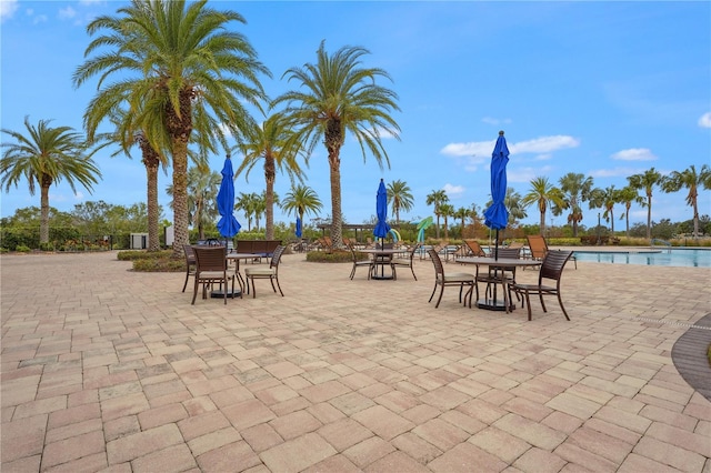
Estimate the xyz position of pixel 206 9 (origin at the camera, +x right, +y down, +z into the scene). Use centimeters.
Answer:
(-471, -717, 1133)

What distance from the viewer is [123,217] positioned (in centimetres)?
4394

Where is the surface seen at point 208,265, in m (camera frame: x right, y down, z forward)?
(-2.33, 0.47, 5.68)

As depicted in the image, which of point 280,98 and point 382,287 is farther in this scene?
point 280,98

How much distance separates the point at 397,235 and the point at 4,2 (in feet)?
69.1

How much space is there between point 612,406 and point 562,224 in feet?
175

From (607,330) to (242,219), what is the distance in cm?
5547

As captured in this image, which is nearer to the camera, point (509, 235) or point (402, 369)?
point (402, 369)

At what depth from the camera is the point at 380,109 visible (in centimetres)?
1497

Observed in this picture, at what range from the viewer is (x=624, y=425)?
6.86 feet

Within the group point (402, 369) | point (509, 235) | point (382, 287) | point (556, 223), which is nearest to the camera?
point (402, 369)

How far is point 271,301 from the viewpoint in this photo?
612cm

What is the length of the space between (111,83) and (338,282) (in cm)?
983

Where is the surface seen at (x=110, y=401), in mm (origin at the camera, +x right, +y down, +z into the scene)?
(-1652, 1112, 2422)

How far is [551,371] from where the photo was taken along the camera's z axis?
9.63 feet

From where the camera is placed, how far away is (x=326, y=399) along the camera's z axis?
2.42 meters

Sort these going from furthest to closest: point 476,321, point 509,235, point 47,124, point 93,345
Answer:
point 509,235 > point 47,124 > point 476,321 > point 93,345

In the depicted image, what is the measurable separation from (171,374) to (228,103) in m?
9.57

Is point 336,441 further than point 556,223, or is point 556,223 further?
point 556,223

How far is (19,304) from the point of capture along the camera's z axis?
5840 mm

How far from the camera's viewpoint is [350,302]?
5.99 m

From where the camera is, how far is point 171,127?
37.2ft

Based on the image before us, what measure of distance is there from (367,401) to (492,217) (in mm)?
4021
